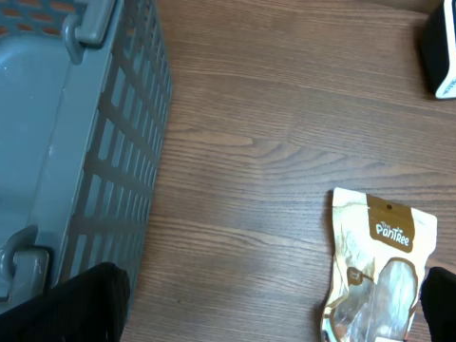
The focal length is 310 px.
From the fingertips, how far forward (along the gripper axis) is the basket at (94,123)?
Answer: 3.3 inches.
From the fingertips, how far forward (along the gripper axis) is the packet at (386,232)?
Answer: 9.1 inches.
Are the gripper and the basket aligned to within 2 inches? Yes or no?
Answer: No.
Lateral offset direction of the packet at (386,232) relative to the TCP: left or right?
Answer: Right.
